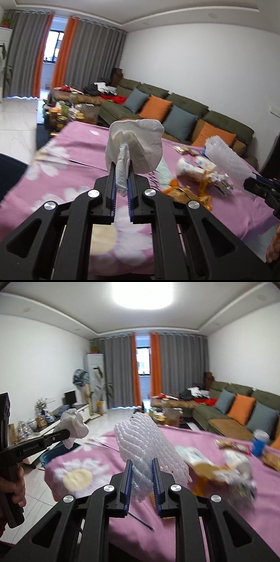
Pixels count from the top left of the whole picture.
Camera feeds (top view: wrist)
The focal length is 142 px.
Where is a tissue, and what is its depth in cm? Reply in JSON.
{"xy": [135, 148], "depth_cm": 11.5}
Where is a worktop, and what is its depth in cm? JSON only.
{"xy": [78, 146], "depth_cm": 33.5}
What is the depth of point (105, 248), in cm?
13.1
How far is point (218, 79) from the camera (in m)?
1.47
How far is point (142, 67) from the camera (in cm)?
276.4
